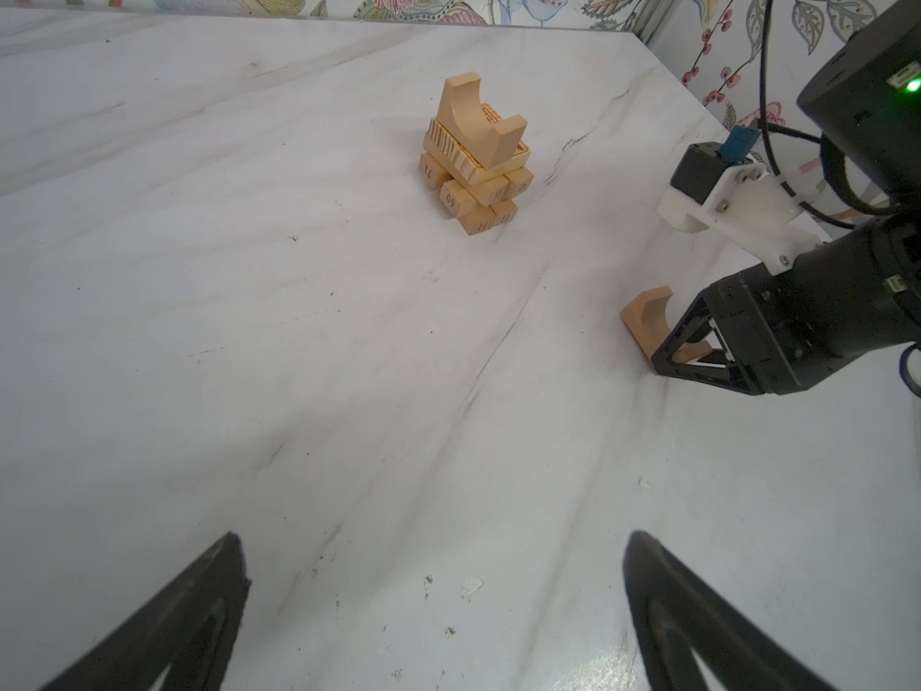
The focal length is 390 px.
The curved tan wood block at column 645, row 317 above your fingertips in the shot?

Yes.

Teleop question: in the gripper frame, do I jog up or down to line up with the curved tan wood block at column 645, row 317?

Down.

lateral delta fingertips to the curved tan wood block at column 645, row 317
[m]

0.170 m to the right.

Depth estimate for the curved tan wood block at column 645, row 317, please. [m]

0.309 m.

